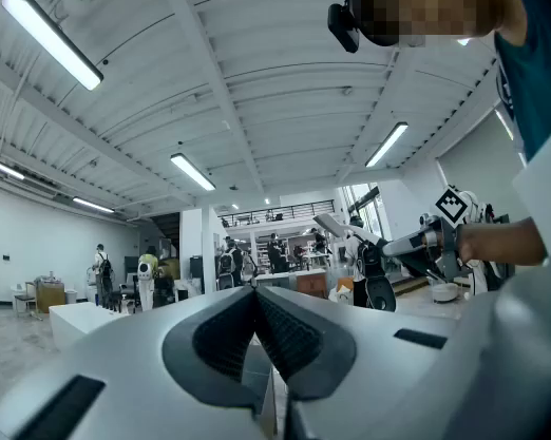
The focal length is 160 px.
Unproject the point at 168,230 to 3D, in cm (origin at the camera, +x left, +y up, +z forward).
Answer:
(384.5, -43.8, 501.0)

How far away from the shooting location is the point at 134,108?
115.9 centimetres

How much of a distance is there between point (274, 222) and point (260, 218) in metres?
0.643

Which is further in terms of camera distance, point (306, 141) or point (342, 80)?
point (306, 141)

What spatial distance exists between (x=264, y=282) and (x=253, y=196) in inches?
83.32

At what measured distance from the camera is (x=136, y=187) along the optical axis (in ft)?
9.533

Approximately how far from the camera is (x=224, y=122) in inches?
71.26

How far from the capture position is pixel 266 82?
1.348 m

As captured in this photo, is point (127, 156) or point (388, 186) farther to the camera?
point (388, 186)

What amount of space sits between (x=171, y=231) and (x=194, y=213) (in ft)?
4.387

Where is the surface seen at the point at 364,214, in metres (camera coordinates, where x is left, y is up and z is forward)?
(-4.187, 0.201, 7.076)

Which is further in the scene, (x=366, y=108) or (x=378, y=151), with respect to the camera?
(x=378, y=151)

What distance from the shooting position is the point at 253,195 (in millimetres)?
4054

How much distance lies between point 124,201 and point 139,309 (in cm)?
310.7

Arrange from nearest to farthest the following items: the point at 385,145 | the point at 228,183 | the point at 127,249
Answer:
1. the point at 385,145
2. the point at 228,183
3. the point at 127,249

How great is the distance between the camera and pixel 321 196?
741.5cm

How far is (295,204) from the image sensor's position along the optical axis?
7.214 metres

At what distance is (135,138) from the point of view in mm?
1599

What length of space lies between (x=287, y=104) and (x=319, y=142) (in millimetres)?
1075

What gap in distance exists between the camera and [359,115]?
1964mm

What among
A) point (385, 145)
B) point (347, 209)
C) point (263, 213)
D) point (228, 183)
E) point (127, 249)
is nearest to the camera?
point (385, 145)

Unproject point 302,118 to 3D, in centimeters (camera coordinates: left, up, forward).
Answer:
(-40.0, 139.6, 195.9)

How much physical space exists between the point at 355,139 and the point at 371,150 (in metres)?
0.691
